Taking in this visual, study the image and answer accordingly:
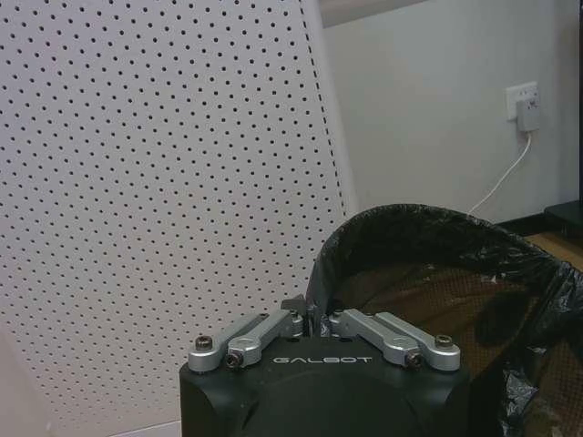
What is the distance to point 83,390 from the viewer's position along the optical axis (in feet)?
1.798

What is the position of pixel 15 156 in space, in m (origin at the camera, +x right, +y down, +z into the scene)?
(-0.348, -0.088, 0.442)

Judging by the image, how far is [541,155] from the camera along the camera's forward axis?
101.1 centimetres

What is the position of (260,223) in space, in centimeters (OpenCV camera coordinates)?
(-4.4, -0.4, 48.1)

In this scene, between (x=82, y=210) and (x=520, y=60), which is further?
(x=520, y=60)

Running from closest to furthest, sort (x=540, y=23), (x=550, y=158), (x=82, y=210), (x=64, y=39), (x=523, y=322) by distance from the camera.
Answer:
1. (x=523, y=322)
2. (x=64, y=39)
3. (x=82, y=210)
4. (x=540, y=23)
5. (x=550, y=158)

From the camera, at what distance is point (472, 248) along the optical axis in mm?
278

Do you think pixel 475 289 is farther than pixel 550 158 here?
No

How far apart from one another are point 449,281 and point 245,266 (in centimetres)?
28.7

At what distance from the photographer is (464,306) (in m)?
0.280

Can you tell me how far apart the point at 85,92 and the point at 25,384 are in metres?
0.497

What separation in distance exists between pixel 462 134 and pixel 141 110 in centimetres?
86.7

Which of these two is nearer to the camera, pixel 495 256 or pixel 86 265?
pixel 495 256

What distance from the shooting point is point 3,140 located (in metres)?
0.436

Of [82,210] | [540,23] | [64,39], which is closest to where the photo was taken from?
[64,39]

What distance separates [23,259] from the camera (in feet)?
1.581

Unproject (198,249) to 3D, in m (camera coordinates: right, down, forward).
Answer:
(-0.130, 0.032, 0.488)

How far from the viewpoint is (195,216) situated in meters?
0.474

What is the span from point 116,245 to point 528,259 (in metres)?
0.471

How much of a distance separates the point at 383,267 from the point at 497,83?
3.022 ft

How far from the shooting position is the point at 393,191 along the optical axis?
1.036 meters

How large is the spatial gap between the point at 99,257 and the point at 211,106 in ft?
0.836

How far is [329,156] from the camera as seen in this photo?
46.0 cm
